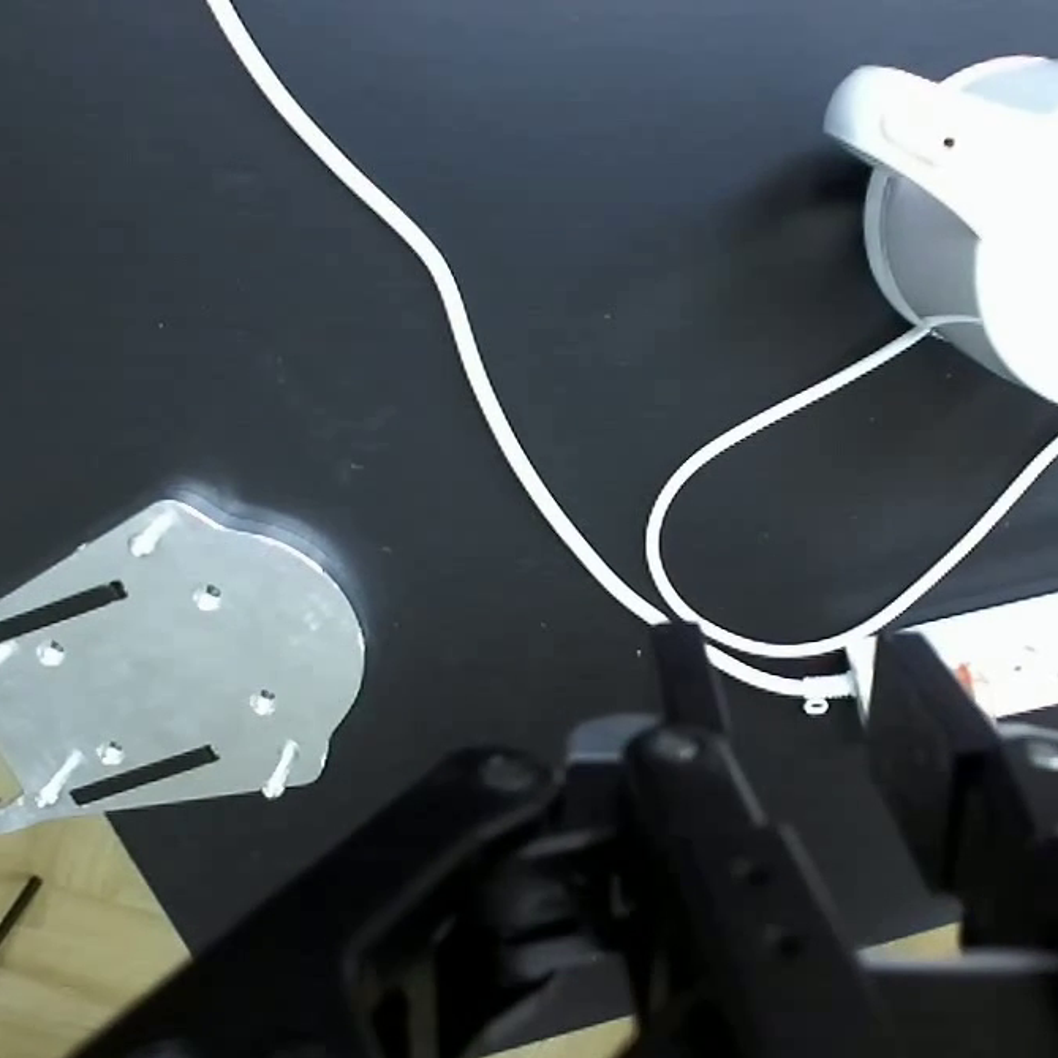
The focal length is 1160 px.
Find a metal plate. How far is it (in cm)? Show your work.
Location: (185, 647)
Edges: (58, 562), (199, 801)
Apparent span = √((199 - 58)² + (801 - 562)²) = 277 px
Real span ≈ 16.5 cm
Depth = focal length × real span / apparent span = 1160 × 16.5 / 277 = 69.1 cm
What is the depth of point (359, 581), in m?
0.67
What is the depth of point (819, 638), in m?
0.68
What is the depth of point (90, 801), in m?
0.70
